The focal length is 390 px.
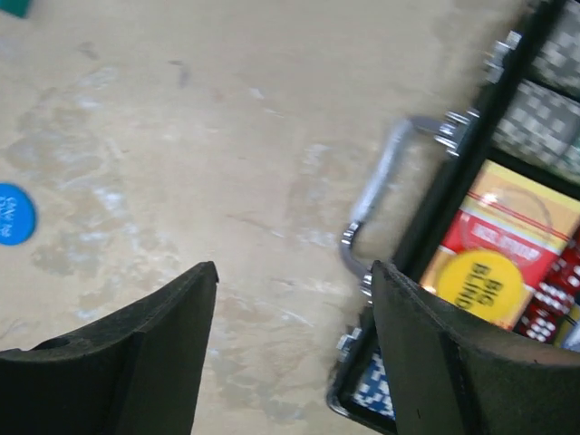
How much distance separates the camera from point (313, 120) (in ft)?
0.884

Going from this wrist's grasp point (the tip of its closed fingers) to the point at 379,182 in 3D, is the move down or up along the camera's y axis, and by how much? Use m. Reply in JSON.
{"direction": "up", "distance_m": 0.051}

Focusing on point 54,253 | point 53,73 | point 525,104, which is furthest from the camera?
point 54,253

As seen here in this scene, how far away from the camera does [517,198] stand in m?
0.233

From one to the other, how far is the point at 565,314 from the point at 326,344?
0.525 feet

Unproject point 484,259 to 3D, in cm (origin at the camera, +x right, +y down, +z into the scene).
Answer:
(11.7, 2.5, 23.3)

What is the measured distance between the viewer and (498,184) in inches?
9.22

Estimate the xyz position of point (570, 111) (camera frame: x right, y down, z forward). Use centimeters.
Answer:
(15.0, -5.6, 20.7)

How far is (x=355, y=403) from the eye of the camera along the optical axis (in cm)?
26.1

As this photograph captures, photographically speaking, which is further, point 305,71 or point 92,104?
point 92,104

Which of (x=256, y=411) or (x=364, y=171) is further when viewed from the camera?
(x=256, y=411)

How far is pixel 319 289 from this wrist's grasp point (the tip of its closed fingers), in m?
0.147

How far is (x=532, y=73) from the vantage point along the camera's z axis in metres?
0.214

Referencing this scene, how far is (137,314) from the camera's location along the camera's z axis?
3.58 inches

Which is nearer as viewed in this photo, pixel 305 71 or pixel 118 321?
pixel 118 321

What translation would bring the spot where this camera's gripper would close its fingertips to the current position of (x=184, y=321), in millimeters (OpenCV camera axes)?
(-28, 0, -42)

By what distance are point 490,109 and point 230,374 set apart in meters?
0.264

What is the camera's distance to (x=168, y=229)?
0.979 feet

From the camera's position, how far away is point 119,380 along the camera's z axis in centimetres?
6.8

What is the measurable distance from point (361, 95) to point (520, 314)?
6.89 inches

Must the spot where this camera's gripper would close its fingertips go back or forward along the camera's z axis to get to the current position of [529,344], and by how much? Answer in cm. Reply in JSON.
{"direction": "back", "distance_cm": 7.4}

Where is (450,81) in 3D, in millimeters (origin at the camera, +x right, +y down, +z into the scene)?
(104, -88, 253)

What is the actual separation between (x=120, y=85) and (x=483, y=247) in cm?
27.0

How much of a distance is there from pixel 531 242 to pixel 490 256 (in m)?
0.029

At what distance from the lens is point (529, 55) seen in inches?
8.20

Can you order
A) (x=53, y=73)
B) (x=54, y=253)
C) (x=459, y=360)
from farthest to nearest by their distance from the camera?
1. (x=54, y=253)
2. (x=53, y=73)
3. (x=459, y=360)

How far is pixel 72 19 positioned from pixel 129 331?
284 millimetres
